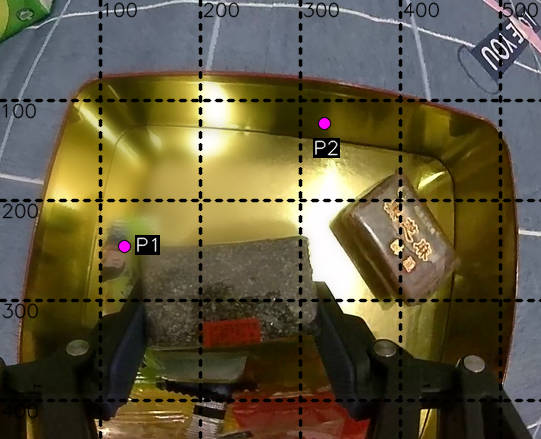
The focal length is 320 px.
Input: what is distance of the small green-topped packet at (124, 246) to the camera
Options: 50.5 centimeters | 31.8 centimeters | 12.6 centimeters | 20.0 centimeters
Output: 12.6 centimeters
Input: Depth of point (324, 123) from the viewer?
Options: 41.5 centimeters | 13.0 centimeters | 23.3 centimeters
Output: 13.0 centimeters
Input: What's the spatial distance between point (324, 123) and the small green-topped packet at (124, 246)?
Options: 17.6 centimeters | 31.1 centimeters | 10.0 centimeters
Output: 10.0 centimeters
